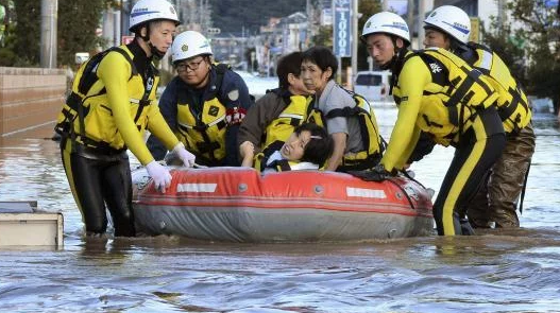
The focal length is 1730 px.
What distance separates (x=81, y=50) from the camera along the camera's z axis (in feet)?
153

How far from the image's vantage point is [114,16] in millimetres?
64235

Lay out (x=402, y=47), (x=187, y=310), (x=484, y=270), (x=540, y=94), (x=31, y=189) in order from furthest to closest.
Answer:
(x=540, y=94) > (x=31, y=189) > (x=402, y=47) > (x=484, y=270) > (x=187, y=310)

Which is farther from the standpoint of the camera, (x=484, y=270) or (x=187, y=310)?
(x=484, y=270)

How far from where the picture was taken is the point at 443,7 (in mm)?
13619

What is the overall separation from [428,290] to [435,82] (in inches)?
128

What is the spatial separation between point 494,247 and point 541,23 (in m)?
59.4

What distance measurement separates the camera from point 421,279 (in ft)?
34.1

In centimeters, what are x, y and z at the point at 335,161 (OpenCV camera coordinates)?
(44, 4, 1368)

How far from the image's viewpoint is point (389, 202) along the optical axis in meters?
13.4

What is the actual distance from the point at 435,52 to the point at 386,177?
108 cm

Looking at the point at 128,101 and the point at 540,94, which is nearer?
the point at 128,101

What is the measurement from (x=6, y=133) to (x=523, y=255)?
20438 millimetres

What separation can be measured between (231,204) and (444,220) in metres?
1.69

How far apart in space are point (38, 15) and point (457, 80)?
1206 inches

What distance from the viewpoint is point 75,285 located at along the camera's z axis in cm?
1007

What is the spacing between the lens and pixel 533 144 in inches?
567

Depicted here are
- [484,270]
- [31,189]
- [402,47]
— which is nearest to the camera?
[484,270]

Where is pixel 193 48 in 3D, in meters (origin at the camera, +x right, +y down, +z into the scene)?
(-0.68, -0.85, 13.58)

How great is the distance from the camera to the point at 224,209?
1301 centimetres

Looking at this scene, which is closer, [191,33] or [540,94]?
[191,33]

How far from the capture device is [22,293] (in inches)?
380

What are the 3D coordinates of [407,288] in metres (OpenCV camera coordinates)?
(0.75, 0.77, 10.14)
